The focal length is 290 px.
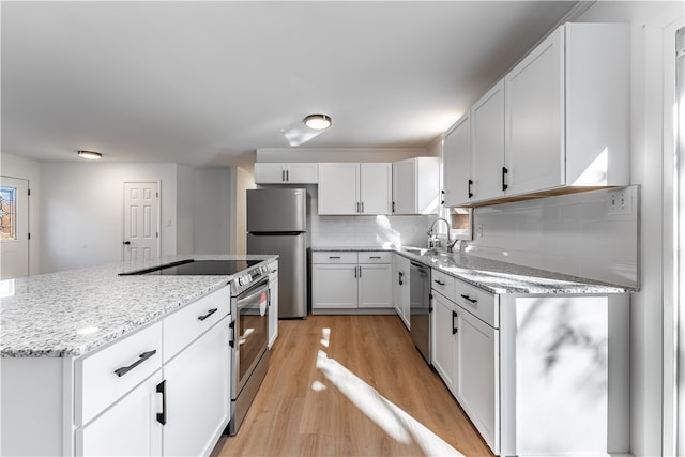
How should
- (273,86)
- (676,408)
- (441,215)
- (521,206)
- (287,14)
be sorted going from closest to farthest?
(676,408), (287,14), (521,206), (273,86), (441,215)

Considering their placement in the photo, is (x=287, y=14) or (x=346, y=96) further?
(x=346, y=96)

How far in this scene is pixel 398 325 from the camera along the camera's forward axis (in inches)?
138

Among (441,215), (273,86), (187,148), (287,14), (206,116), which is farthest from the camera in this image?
(187,148)

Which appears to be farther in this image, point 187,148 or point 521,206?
point 187,148

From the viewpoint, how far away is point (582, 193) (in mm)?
1614

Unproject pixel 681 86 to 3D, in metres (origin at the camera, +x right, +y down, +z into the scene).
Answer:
(1.36, -0.57, 1.18)

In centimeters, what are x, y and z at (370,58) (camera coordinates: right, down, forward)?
(21, -125, 216)

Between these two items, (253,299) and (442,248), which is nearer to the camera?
(253,299)

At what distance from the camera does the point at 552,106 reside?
54.9 inches

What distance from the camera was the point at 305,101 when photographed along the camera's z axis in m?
2.87

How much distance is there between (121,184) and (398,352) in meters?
5.95

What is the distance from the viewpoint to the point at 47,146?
14.6 ft

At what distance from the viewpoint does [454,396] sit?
186 centimetres

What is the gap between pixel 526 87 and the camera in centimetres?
157

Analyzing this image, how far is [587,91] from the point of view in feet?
4.45

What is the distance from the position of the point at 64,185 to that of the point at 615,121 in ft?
25.5

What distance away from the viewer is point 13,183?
16.6 ft

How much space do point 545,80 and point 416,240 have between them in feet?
10.5

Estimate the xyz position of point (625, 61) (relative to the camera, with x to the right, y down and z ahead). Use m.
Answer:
(1.31, -0.77, 1.37)

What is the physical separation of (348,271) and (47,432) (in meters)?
3.39

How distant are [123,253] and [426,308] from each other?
19.5ft

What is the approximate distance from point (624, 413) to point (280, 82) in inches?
119
